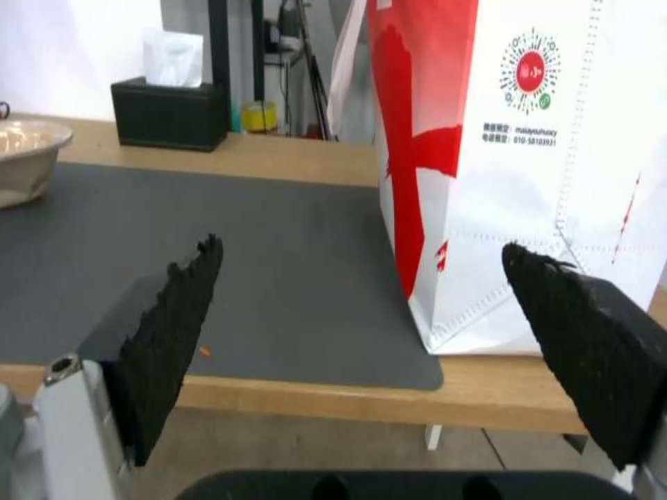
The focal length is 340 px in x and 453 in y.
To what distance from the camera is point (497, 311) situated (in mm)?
295

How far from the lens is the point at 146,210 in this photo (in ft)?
1.66

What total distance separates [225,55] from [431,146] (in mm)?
809

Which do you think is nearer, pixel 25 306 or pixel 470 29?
pixel 470 29

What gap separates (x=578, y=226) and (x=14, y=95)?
46.79 inches

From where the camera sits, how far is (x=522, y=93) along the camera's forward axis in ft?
0.77

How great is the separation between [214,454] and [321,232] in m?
0.92

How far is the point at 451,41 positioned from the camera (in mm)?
233

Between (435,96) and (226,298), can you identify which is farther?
(226,298)

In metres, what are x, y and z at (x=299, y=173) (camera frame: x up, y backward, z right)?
(0.123, -0.685, -0.075)

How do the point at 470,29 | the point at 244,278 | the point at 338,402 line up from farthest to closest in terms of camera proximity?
the point at 244,278
the point at 338,402
the point at 470,29

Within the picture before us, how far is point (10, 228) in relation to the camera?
43.1 cm

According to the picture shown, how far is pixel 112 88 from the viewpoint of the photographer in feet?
2.21

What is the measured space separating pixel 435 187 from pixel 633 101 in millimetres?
141

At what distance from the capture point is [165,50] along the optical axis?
0.72 metres

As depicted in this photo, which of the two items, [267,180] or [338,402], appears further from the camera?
[267,180]

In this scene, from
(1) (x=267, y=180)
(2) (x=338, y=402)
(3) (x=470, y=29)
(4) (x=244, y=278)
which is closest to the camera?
(3) (x=470, y=29)

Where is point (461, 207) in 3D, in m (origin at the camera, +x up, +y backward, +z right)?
(0.027, -0.262, 0.098)

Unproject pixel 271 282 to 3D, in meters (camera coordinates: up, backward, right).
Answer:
(-0.026, -0.409, -0.079)

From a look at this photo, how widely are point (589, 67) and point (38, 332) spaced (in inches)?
19.16

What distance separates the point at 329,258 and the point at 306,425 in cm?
91.9

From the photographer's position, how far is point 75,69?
0.81 metres

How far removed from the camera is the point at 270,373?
0.31 meters
